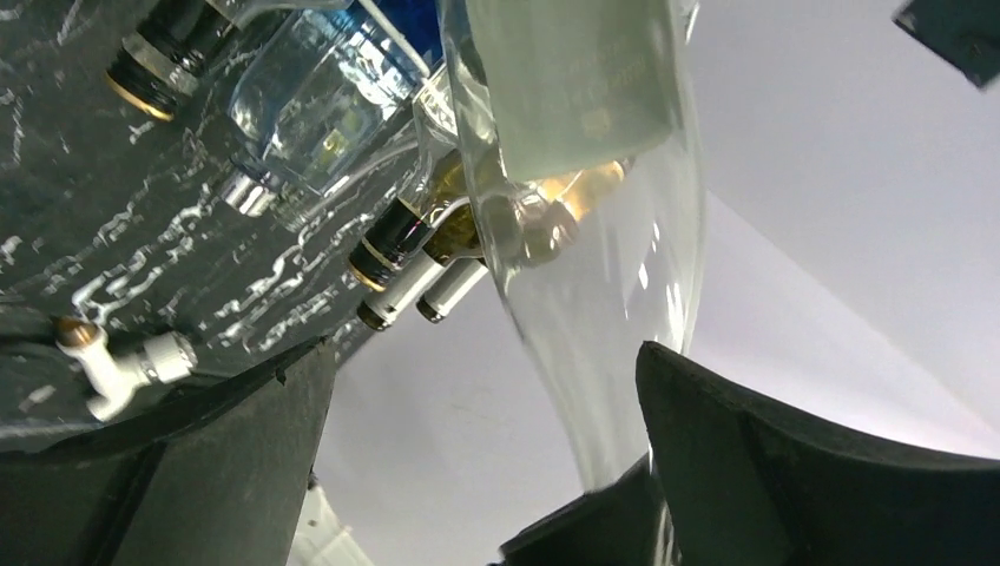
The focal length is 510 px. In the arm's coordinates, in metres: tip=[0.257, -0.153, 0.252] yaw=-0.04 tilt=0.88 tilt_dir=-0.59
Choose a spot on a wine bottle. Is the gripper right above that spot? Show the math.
Wine bottle: at (331, 81)
Spot straight below the gripper: above the picture
Gap right in the picture: about 0.058 m
Gap up in the picture: about -0.091 m
Picture right, in the arm's axes = (cos(yaw), sin(yaw)) = (cos(-0.04), sin(-0.04)) = (0.999, -0.040)
Picture up, in the arm's axes = (-sin(yaw), cos(yaw)) = (0.040, 0.999)
Move = gap right * picture right + gap up * picture up = 0.058 * (0.999, -0.040) + (-0.091) * (0.040, 0.999) = (0.054, -0.093) m
Goal = tip + move = (0.257, -0.153) + (0.054, -0.093) = (0.311, -0.246) m
Distance to move = sqrt(0.054^2 + (-0.093)^2) = 0.108 m
Lined up (within 0.02 m)? 0.108 >= 0.02, so no
